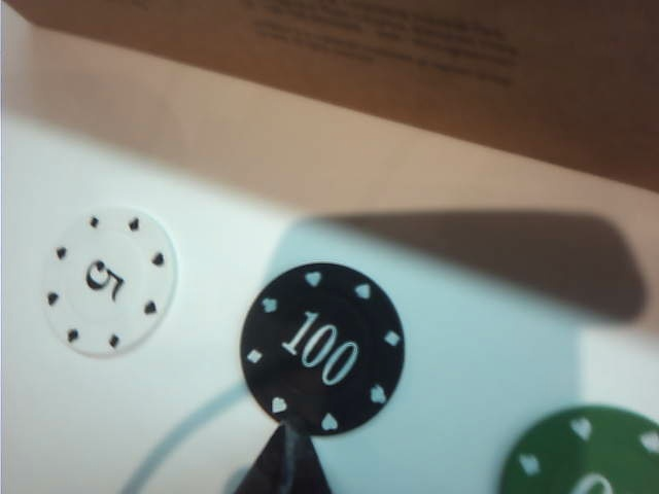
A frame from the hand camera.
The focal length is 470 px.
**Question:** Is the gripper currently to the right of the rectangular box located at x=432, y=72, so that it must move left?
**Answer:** nope

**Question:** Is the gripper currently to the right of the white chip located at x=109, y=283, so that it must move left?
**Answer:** yep

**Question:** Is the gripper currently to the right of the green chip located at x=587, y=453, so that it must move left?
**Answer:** nope

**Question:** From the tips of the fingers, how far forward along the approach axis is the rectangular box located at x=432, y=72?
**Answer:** Projected onto the approach axis, the distance from the fingertips to the rectangular box located at x=432, y=72 comes to 38 millimetres.

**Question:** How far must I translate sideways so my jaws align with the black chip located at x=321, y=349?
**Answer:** The TCP must translate sideways to align with the black chip located at x=321, y=349, by 5 millimetres right.

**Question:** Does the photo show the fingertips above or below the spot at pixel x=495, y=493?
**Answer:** The fingertips appear above the spot at pixel x=495, y=493 in the photo.

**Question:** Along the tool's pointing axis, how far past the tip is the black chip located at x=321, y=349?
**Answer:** Depth-wise, along the approach, the black chip located at x=321, y=349 lies in front of the fingers by 18 millimetres.

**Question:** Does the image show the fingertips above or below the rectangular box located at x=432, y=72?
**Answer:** In the image, the fingertips are below the rectangular box located at x=432, y=72.

